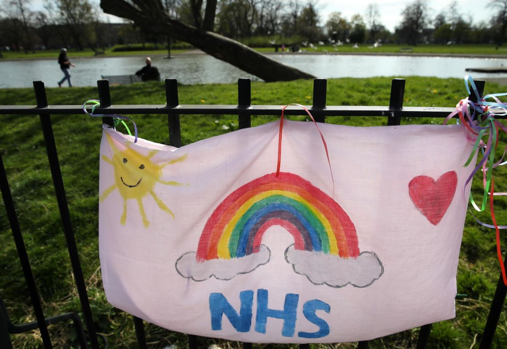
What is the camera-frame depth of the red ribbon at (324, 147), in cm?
124.0
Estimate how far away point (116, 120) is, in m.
1.471
